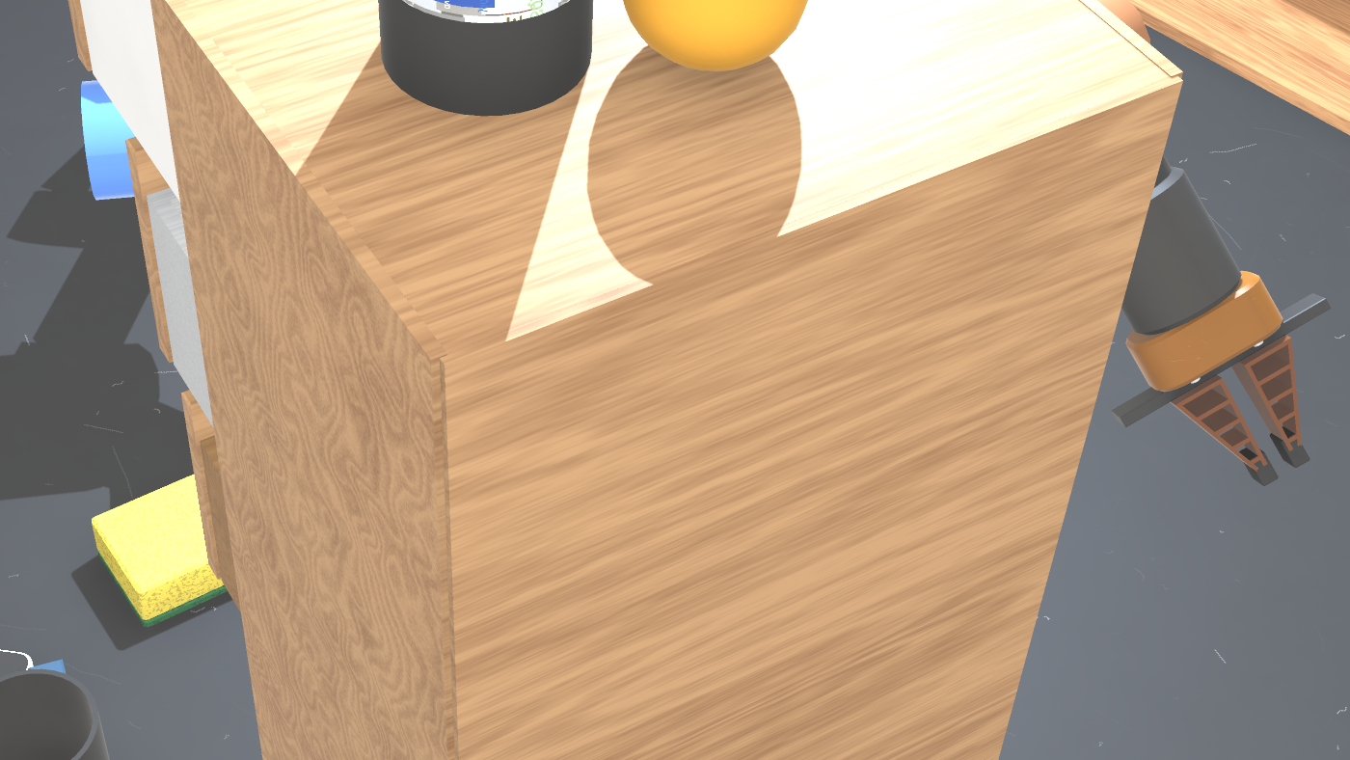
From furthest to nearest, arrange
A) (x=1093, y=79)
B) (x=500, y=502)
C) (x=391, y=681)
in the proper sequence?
(x=391, y=681), (x=1093, y=79), (x=500, y=502)

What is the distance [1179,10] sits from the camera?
1787 millimetres

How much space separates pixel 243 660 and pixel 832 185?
67.5 cm

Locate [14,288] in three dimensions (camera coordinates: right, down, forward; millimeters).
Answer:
(-456, -63, 1509)

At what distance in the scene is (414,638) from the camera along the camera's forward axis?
0.815m

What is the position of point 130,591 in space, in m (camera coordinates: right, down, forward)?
(-0.325, 0.126, 1.304)

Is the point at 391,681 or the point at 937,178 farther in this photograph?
the point at 391,681

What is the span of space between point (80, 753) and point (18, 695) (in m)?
0.068

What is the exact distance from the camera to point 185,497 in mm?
1339

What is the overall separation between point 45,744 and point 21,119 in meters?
0.590

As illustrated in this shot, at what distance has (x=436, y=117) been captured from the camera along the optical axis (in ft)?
2.503

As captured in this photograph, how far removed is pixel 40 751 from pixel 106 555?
14.2cm

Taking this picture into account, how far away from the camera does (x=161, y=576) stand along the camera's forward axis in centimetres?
129.6

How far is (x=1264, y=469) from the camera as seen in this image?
1.047 metres

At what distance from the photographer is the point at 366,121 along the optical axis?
2.492 ft

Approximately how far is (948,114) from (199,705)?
0.685 meters

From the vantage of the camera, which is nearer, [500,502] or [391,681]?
[500,502]

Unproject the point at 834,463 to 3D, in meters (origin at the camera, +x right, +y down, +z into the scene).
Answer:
(0.061, 0.032, 0.840)

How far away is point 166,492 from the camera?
1.341m

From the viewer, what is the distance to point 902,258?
776 mm

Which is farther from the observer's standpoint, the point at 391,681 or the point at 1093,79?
the point at 391,681

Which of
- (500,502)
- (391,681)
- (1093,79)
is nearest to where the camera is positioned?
(500,502)

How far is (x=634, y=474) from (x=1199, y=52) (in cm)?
112.5
